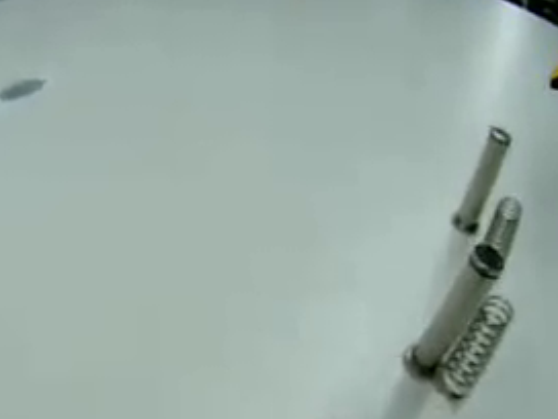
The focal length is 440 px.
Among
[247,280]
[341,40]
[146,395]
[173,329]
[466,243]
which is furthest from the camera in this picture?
[341,40]

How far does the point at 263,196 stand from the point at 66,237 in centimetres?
9.8

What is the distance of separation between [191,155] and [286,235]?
3.12 inches

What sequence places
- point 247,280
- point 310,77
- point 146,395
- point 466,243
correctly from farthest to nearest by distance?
point 310,77, point 466,243, point 247,280, point 146,395

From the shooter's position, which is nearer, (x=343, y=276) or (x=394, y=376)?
(x=394, y=376)

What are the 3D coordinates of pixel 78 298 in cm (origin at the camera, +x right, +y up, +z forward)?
(-7.9, -3.5, 15.8)

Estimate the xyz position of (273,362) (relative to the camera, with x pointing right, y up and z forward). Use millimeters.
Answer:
(-1, -54, 149)

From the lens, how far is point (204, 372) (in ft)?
0.464

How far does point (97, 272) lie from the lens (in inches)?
6.68

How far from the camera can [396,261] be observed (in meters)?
0.197

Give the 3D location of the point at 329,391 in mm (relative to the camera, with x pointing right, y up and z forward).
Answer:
(20, -61, 143)

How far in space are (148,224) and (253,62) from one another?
0.220 meters

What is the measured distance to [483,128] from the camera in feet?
1.089

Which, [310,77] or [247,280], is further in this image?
[310,77]

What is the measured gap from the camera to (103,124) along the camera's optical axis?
0.265 m

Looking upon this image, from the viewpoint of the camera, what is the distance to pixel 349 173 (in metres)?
0.245

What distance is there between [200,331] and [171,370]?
1.9 centimetres

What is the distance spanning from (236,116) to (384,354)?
0.181 meters

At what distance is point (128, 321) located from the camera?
153mm

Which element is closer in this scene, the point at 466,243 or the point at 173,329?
the point at 173,329

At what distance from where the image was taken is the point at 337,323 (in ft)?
0.545

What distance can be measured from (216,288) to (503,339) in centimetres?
13.1

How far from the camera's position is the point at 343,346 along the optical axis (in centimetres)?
15.8
